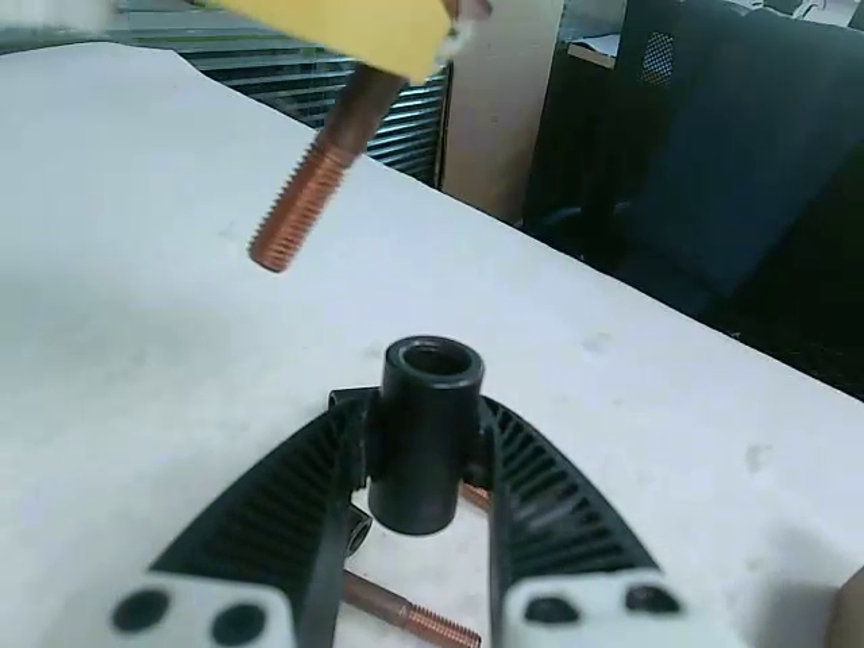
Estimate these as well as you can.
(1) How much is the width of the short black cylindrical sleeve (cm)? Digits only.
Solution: 2.2
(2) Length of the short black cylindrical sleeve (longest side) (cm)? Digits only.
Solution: 4.1
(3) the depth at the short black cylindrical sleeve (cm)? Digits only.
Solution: 11.9
